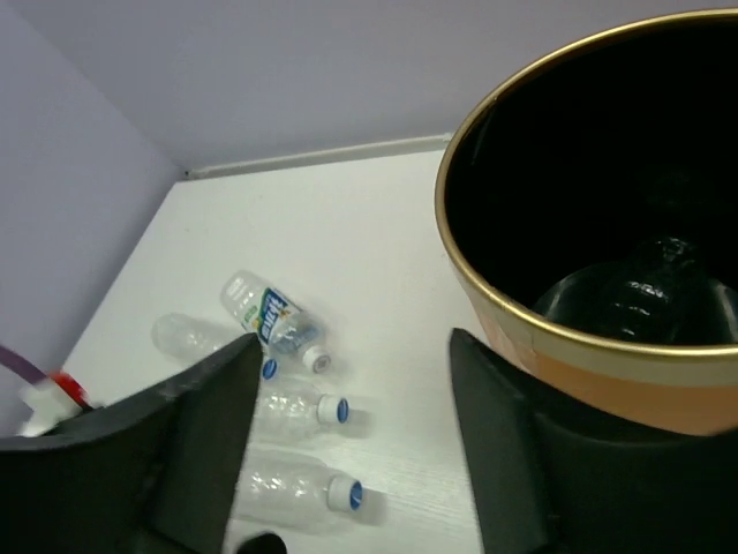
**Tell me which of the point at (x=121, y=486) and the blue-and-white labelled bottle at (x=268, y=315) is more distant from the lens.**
the blue-and-white labelled bottle at (x=268, y=315)

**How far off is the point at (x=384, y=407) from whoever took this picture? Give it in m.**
0.491 meters

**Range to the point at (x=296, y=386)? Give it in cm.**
51.5 centimeters

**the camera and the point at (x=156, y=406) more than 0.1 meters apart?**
no

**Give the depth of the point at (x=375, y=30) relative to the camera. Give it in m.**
0.607 meters

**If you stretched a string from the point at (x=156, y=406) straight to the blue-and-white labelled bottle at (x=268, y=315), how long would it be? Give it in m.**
0.467 meters

